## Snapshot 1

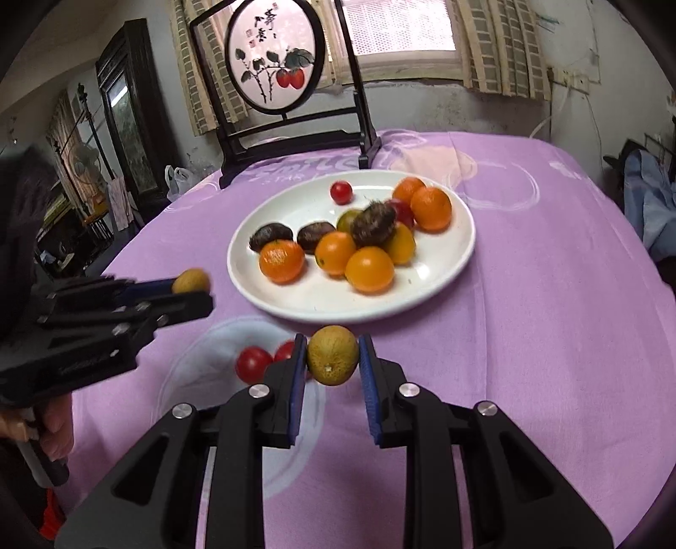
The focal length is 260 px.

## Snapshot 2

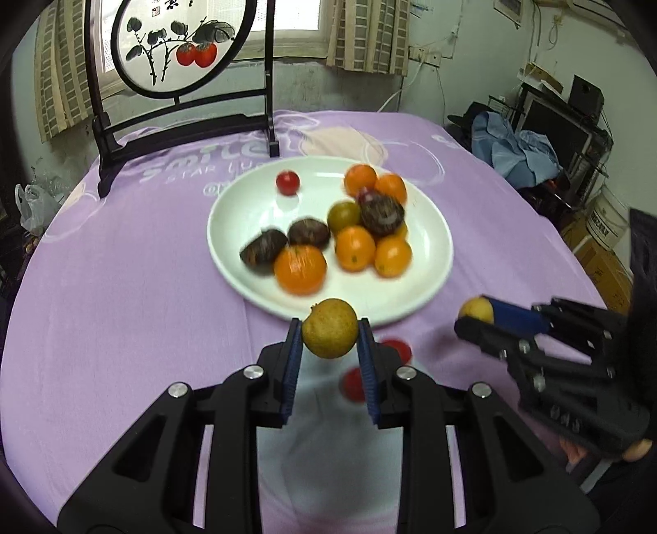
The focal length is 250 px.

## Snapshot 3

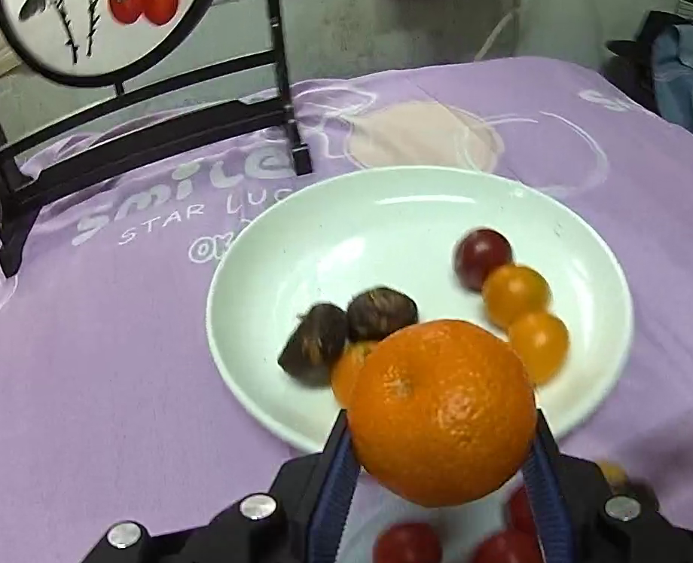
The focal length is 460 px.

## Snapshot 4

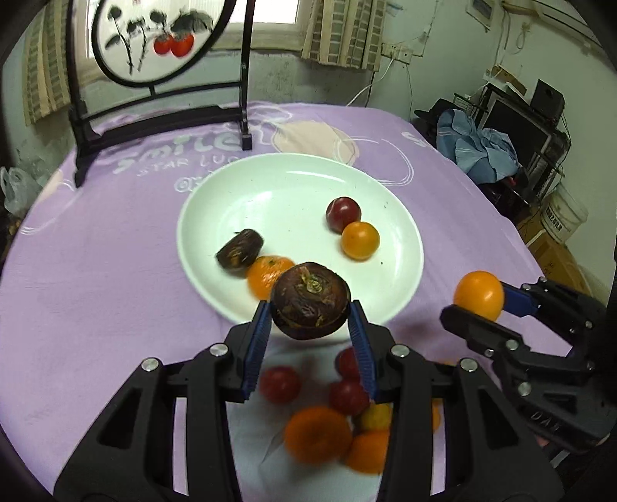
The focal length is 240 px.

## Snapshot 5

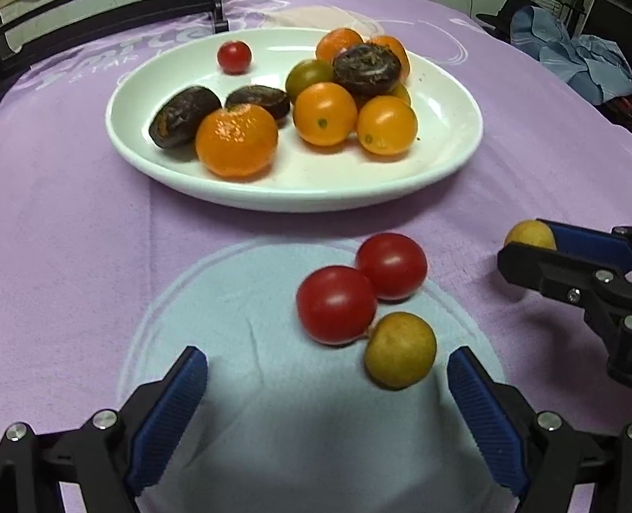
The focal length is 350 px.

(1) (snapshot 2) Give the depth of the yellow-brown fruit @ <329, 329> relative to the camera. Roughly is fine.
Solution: It's roughly 11 cm from the lens.
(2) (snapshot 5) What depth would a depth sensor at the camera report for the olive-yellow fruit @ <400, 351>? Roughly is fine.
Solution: About 11 cm from the camera.
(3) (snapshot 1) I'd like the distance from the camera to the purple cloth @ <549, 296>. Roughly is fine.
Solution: Maybe 16 cm.
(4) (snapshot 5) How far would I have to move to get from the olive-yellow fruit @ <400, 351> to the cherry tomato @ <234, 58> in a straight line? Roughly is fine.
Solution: approx 26 cm
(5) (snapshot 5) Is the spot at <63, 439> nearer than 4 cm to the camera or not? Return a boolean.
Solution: false
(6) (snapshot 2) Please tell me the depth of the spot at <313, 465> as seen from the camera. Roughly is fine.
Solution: It's about 13 cm away.
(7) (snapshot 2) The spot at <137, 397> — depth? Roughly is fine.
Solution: 14 cm.
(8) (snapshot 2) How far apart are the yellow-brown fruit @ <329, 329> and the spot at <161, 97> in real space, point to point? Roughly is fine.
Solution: That's roughly 48 cm.
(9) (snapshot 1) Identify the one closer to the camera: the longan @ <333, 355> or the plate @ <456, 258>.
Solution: The longan is nearer the lens.
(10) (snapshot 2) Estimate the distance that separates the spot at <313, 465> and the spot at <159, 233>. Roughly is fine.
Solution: It's about 29 cm.
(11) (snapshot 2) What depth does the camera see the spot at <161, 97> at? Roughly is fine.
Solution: The depth is 31 cm.
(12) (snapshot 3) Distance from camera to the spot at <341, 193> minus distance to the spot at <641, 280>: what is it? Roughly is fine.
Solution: Depth difference is 8 cm.
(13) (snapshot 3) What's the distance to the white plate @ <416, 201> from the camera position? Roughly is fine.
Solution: Looks like 35 cm.
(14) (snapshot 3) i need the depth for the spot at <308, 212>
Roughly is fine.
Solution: I'd say 35 cm.
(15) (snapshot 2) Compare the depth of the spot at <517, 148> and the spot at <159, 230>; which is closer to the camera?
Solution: Pretty sure it's the spot at <159, 230>.
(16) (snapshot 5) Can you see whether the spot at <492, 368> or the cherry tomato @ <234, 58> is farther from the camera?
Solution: The cherry tomato @ <234, 58> is deeper.
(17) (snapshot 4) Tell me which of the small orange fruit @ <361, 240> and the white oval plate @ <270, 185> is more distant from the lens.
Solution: The white oval plate, by depth.
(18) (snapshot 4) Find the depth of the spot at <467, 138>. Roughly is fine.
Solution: Approximately 83 cm.
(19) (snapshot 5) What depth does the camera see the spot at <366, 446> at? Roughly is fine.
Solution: Approximately 11 cm.
